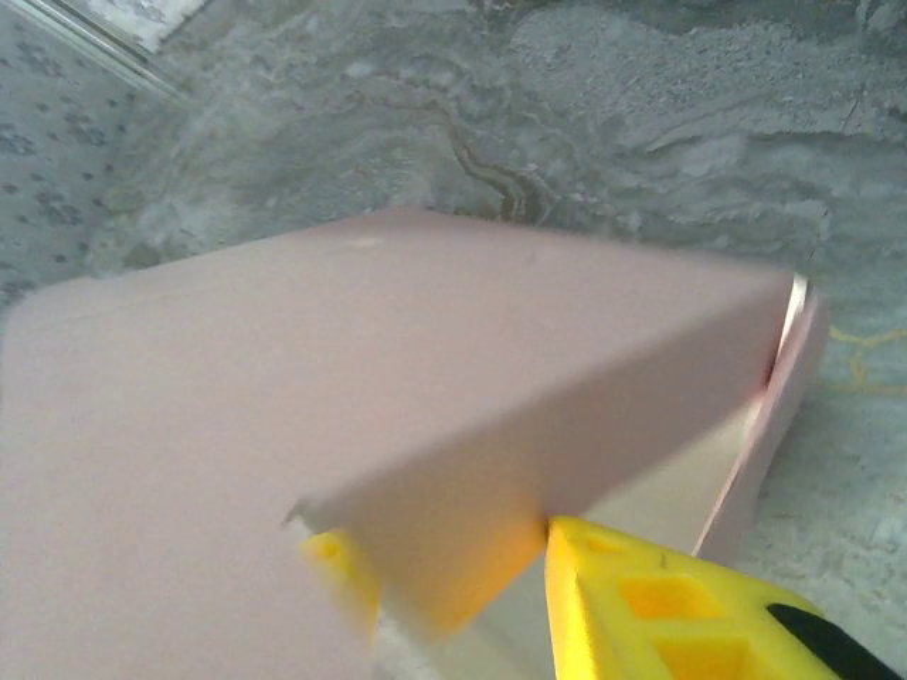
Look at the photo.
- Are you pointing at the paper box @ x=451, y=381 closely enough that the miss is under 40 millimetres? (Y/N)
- Y.
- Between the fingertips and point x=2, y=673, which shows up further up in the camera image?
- The fingertips.
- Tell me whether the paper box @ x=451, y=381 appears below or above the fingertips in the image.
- Above.
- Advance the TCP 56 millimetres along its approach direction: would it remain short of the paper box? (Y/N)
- N.
